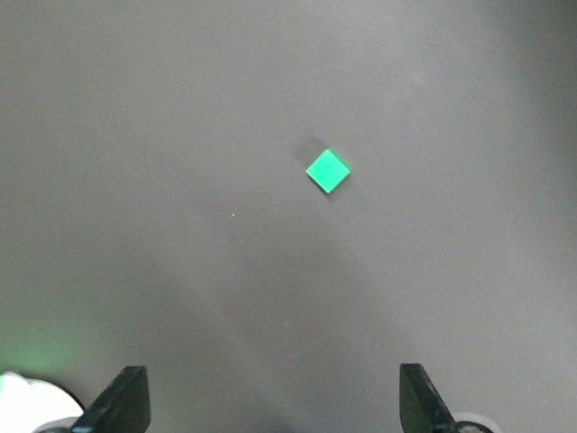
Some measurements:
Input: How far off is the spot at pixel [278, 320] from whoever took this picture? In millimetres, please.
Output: Depth: 558 millimetres.
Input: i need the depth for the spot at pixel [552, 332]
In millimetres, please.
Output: Estimated at 505 millimetres.
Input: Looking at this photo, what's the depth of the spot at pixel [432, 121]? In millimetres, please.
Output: 484 millimetres or so.
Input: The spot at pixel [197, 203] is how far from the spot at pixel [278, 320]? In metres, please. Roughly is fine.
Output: Roughly 0.18 metres in a straight line.
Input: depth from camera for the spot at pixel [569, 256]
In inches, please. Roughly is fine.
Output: Roughly 19 inches.
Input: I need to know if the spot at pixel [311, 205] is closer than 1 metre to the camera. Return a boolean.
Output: true
